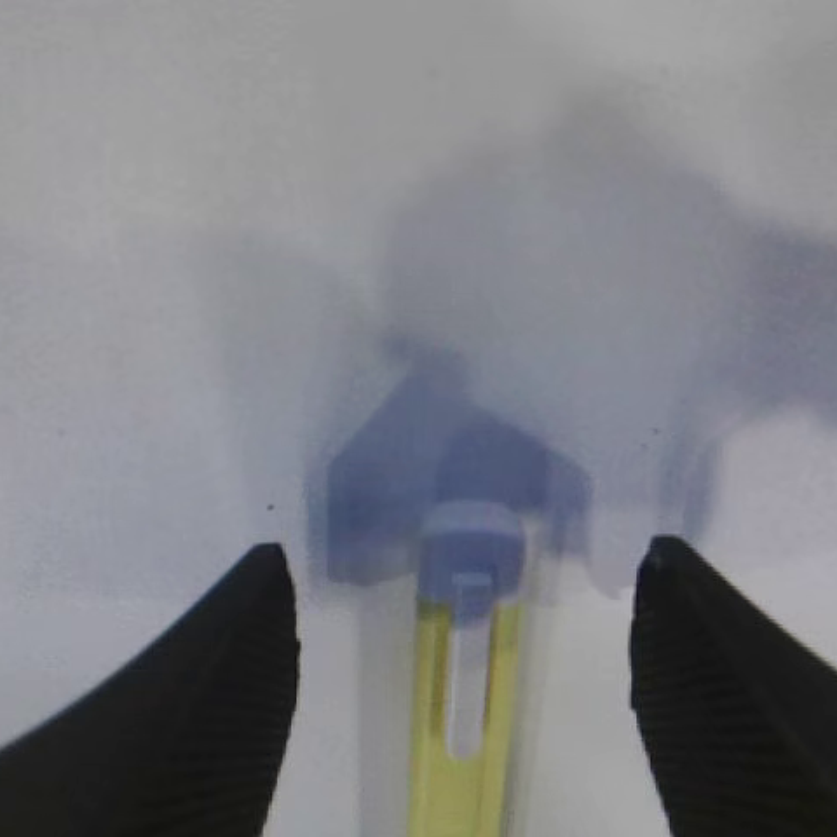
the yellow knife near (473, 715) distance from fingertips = 0.9 inches
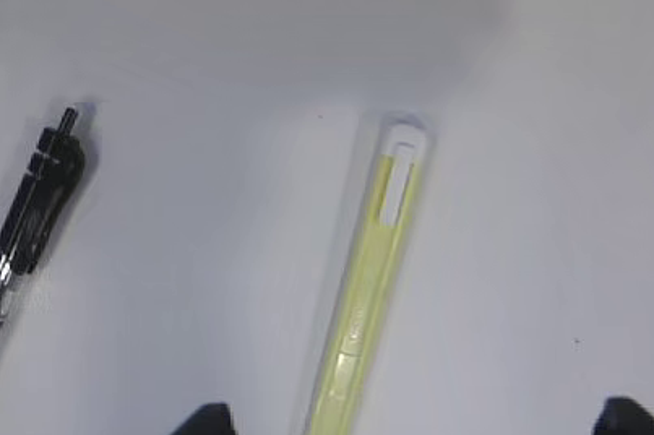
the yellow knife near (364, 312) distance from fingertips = 6.4 inches
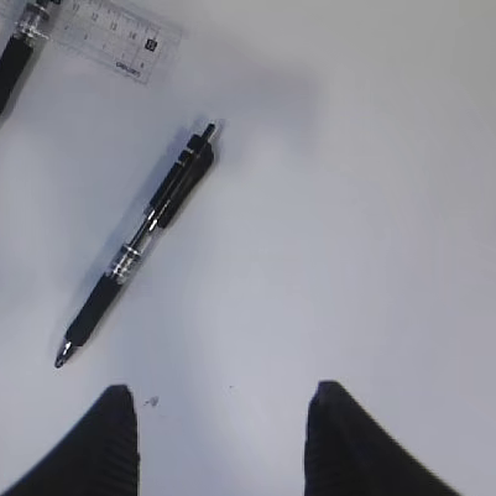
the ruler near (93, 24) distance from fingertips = 9.5 inches
